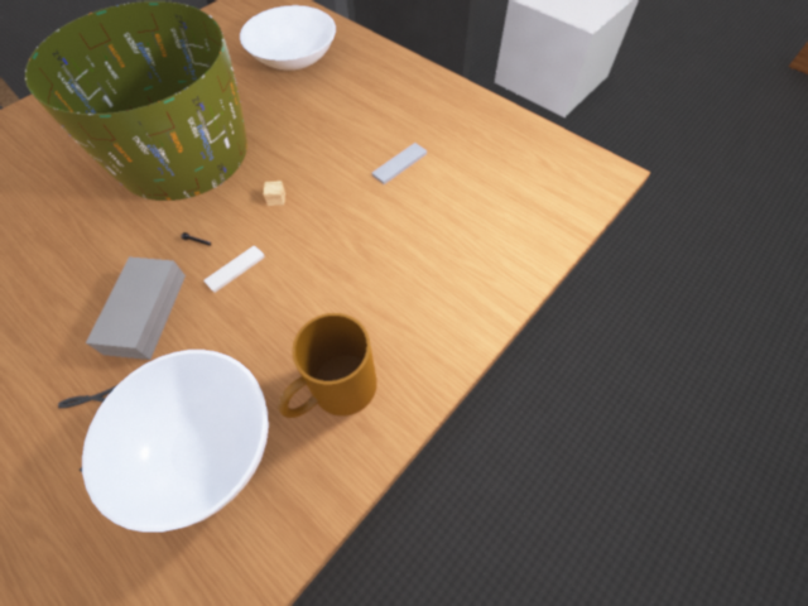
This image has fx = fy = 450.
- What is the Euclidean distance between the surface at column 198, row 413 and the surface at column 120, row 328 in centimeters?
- 14.0 centimetres.
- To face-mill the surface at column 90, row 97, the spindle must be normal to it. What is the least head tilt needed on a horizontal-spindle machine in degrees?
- 7°.
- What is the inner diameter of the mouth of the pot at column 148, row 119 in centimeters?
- 24.2 centimetres.
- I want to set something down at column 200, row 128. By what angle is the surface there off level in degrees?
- 84°.
